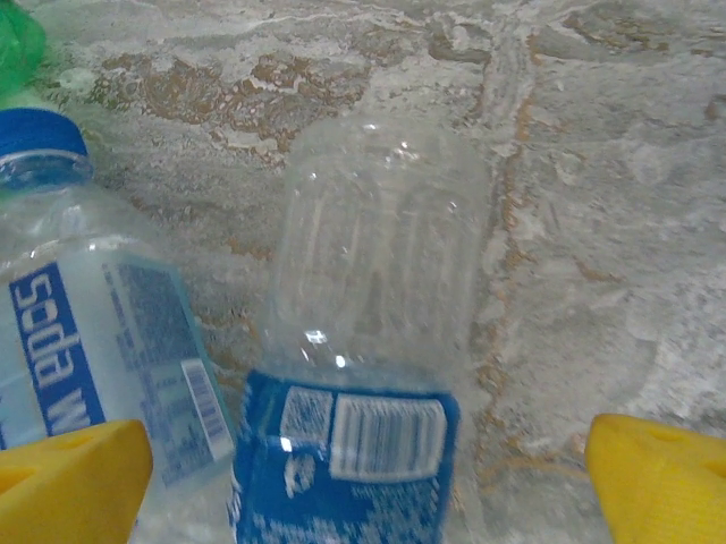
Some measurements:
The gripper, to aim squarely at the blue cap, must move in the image up.
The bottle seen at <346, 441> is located 0.01 m from the end effector's fingertips.
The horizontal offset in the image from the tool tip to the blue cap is 0.11 m left.
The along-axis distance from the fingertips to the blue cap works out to 0.09 m.
